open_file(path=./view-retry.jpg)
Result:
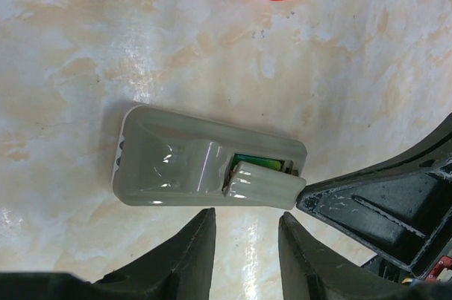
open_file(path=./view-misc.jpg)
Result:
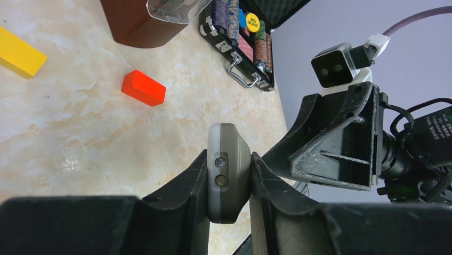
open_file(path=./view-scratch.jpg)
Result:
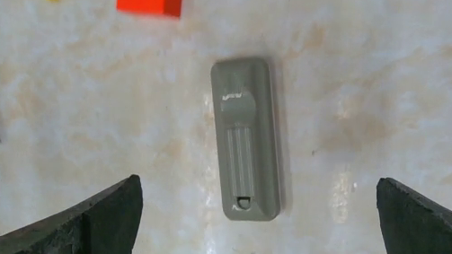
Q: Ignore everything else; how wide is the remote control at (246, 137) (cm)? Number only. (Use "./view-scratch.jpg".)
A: 4.8
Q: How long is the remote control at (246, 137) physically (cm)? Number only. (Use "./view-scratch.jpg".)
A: 13.1
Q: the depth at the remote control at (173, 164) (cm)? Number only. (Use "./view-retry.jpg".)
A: 15.8
